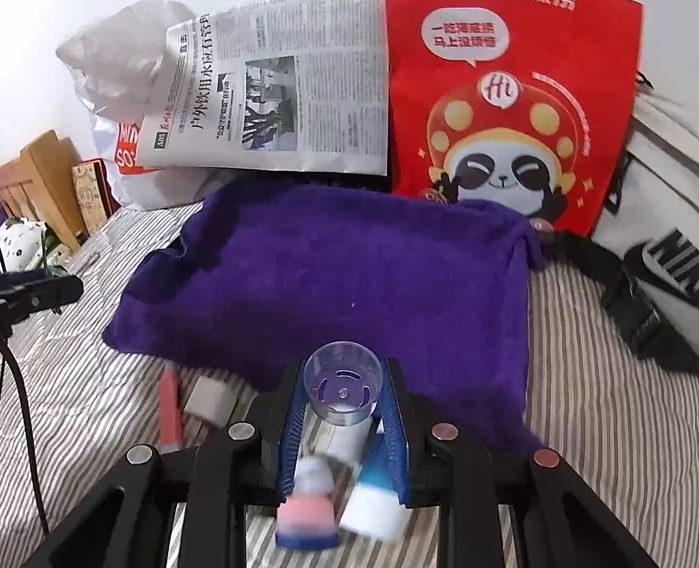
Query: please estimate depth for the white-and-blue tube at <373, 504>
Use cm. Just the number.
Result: 15.0
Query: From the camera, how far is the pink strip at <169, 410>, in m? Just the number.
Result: 0.214
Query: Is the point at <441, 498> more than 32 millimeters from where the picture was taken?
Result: yep
